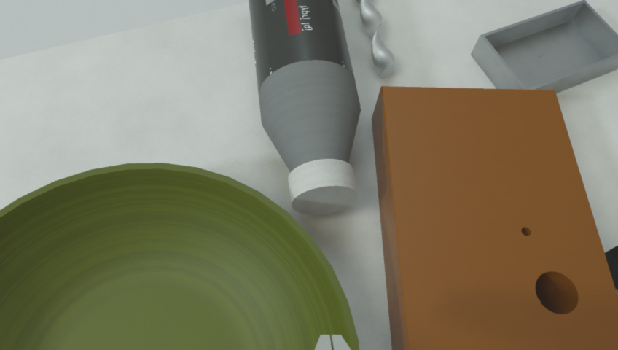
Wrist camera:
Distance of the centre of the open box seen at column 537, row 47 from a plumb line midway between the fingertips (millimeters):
223
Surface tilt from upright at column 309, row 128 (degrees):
65
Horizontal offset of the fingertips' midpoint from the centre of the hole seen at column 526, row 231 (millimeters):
104
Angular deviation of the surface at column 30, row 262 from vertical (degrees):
47
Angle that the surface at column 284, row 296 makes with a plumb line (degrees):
47
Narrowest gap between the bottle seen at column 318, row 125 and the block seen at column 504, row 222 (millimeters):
11
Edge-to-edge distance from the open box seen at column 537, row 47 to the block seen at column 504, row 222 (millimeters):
8
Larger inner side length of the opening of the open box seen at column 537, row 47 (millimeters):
73
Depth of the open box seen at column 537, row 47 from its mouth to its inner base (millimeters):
15
